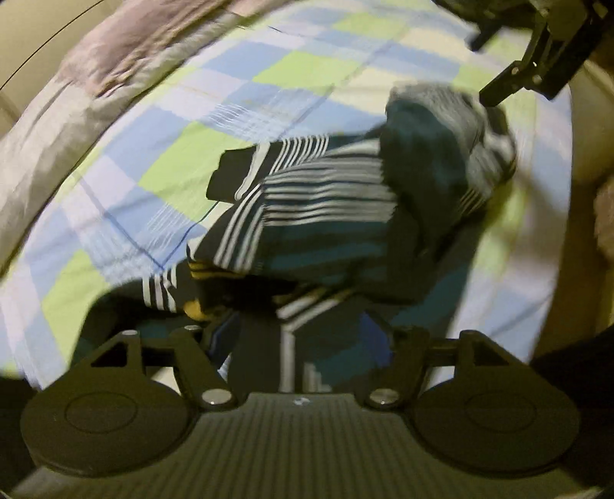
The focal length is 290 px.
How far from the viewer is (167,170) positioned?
40.2 centimetres

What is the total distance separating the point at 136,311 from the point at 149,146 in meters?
0.31

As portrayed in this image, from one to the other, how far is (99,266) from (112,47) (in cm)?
54.1

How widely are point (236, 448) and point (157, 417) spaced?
2.1 centimetres

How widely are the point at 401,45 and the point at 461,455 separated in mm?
719

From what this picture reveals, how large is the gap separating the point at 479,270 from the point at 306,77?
0.45 m

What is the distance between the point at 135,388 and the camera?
0.06 metres

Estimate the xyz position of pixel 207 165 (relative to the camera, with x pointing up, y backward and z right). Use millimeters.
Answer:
(131, -393, -145)

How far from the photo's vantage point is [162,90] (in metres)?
0.53

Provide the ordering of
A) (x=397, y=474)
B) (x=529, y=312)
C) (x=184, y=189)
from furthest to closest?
1. (x=184, y=189)
2. (x=529, y=312)
3. (x=397, y=474)

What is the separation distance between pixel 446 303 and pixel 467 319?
0.094 feet

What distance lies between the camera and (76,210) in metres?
0.41

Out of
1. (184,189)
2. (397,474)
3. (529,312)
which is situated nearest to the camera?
(397,474)

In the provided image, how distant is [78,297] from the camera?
0.33 metres

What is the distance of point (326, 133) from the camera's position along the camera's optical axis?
1.328ft

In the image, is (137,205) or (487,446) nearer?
(487,446)

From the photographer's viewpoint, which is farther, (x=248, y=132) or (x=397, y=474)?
(x=248, y=132)

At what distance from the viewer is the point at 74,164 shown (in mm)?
446

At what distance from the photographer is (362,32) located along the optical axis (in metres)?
0.55

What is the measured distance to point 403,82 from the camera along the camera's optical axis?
446 mm

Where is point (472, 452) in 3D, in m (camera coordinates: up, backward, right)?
(-0.041, -0.042, 0.034)

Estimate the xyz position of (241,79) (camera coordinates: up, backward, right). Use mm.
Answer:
(357, -502, -132)

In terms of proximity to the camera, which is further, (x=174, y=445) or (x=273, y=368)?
(x=273, y=368)
